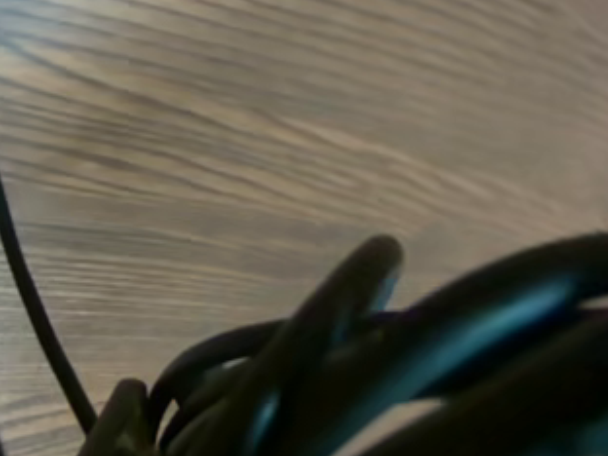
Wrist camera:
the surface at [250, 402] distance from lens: 80 mm
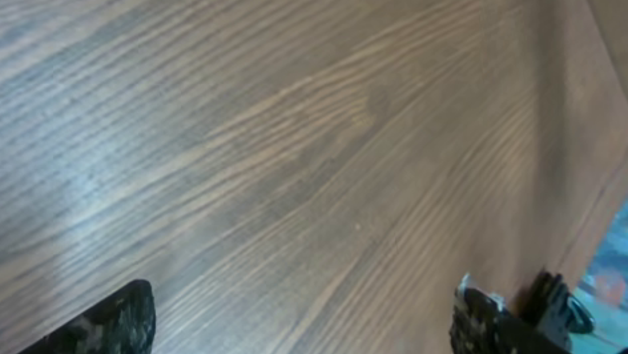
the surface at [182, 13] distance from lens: 325 mm
